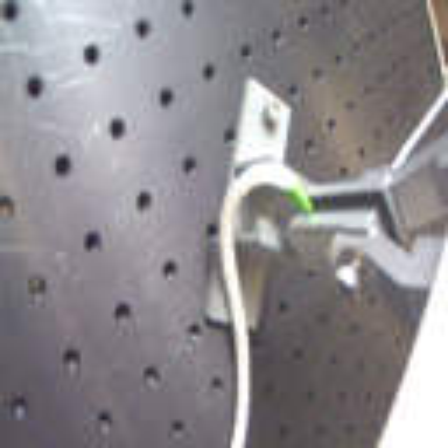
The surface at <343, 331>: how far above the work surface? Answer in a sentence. It's 0 mm up.
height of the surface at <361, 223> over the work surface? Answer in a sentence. It's 76 mm up.
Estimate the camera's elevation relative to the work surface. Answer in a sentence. It's 138 mm up.
